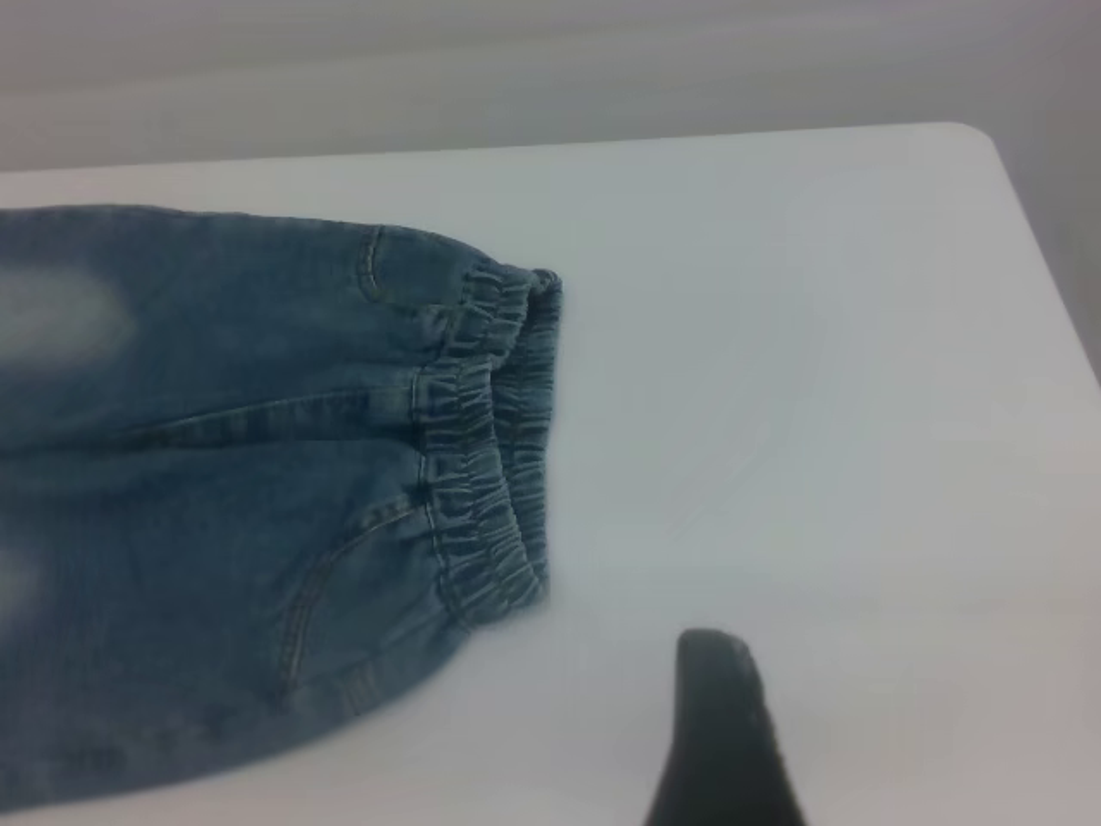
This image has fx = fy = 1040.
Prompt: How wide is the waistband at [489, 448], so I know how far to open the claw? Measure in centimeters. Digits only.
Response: 6.4

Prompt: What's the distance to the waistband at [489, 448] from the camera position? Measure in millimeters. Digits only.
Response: 541

